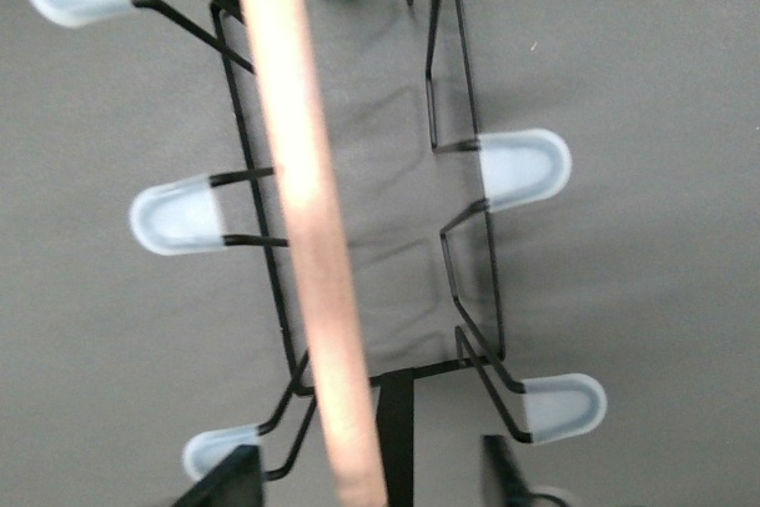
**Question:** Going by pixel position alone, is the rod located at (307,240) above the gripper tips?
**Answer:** Yes

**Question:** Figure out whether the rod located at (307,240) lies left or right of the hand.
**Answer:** Left

